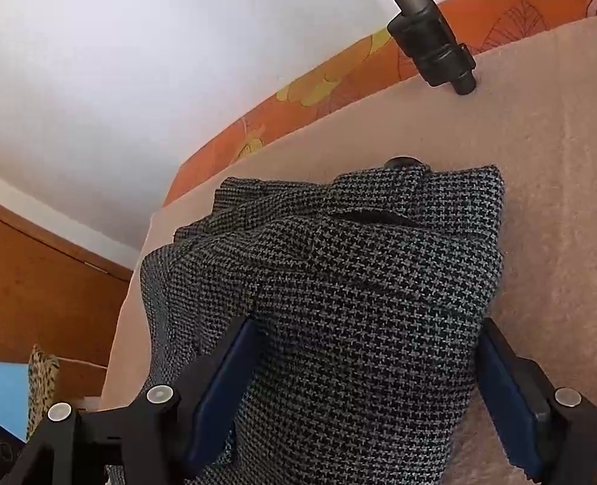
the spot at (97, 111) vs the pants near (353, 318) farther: spot at (97, 111)
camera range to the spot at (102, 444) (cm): 6.2
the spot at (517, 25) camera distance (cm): 13.4
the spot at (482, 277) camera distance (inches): 3.7
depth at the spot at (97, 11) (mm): 262
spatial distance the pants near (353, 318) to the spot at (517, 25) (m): 0.158
